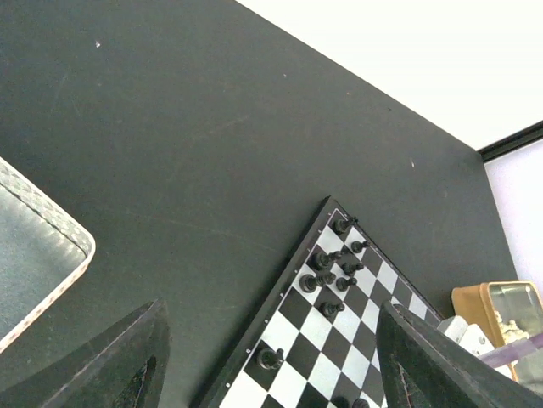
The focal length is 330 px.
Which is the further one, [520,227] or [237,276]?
[520,227]

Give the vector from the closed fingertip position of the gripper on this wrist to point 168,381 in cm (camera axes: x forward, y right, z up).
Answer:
(16.5, -8.3, -10.4)

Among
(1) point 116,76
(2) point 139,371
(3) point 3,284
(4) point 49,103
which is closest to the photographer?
(2) point 139,371

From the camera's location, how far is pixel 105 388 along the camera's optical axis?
0.202 ft

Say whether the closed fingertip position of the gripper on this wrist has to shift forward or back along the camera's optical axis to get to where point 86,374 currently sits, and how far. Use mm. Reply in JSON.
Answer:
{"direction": "back", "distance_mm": 39}

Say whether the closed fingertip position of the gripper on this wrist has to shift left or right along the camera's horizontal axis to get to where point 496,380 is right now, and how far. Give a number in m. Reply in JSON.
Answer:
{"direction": "right", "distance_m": 0.037}

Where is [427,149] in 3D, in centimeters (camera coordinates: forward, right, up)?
(65.8, 30.6, 11.4)

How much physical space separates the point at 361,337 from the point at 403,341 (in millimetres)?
318

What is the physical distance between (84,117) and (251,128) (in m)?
0.18

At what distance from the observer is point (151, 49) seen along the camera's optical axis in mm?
367

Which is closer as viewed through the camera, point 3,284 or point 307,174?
point 3,284

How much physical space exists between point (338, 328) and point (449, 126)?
0.63 metres

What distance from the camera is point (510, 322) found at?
0.58 meters

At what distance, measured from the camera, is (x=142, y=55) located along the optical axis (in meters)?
0.36

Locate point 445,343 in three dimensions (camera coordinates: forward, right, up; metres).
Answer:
(0.067, 0.035, -0.028)

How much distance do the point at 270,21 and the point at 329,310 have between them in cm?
43.6

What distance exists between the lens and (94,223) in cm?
27.2

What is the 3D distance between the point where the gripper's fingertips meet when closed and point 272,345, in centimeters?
22.8

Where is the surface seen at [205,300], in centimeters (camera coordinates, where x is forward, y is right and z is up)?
(30.1, -6.1, -8.5)

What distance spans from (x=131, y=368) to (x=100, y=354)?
0.043 ft

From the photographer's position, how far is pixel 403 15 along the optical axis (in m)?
0.54

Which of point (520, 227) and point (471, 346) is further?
point (520, 227)

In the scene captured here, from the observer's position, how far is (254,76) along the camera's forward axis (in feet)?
1.46

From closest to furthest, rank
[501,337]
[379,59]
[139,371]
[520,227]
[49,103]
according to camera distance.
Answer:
[139,371]
[49,103]
[501,337]
[379,59]
[520,227]

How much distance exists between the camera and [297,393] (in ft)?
0.98

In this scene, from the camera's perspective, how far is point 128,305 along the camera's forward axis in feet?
0.87

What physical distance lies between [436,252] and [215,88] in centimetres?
42.5
